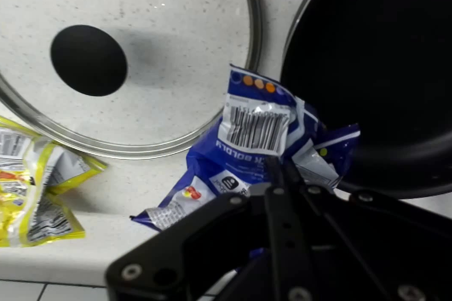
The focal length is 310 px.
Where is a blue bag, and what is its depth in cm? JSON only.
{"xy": [243, 148], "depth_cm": 16.8}
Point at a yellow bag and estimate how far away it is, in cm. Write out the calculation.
Position in the image: (17, 194)
Endpoints: (15, 246), (50, 138)
Span in the image = √((50 − 15)² + (246 − 138)²) = 114 px
True span ≈ 11.9 cm
Distance from the camera = focal length × true span / span in the image = 310 × 11.9 / 114 = 32.4 cm
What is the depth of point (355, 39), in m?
0.29
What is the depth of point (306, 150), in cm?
16.9
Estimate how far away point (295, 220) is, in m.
0.10
